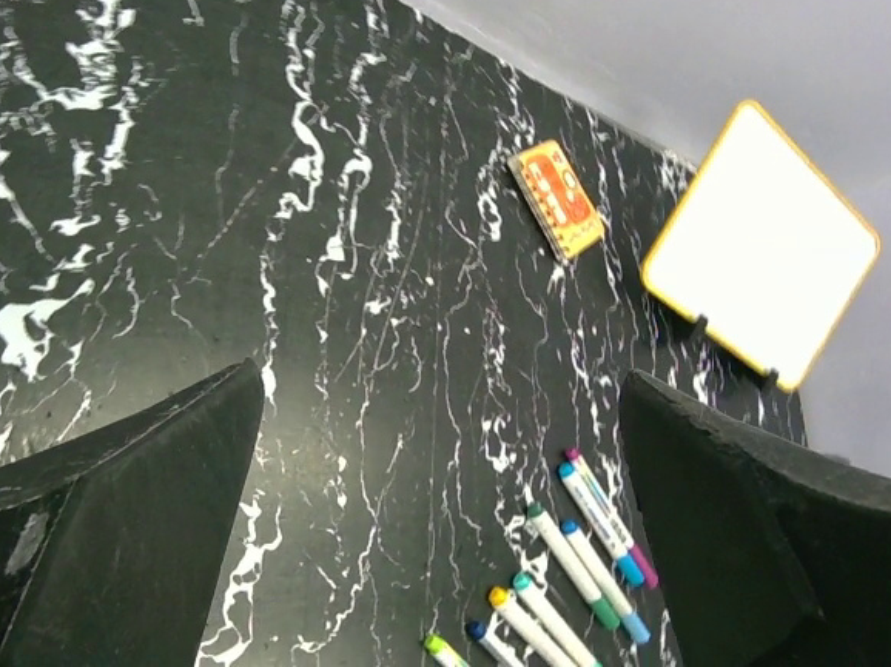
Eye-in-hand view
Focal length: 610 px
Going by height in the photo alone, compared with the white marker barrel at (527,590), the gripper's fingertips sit higher.
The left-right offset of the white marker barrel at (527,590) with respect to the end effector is 6.2 centimeters right.
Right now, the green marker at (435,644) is 29.8 centimeters from the gripper tips.
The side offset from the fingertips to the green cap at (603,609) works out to 12.6 centimeters right.
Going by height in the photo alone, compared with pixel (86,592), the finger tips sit higher.
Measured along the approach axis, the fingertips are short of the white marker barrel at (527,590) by 3.7 centimeters.
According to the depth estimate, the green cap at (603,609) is 46.6 centimeters from the camera.
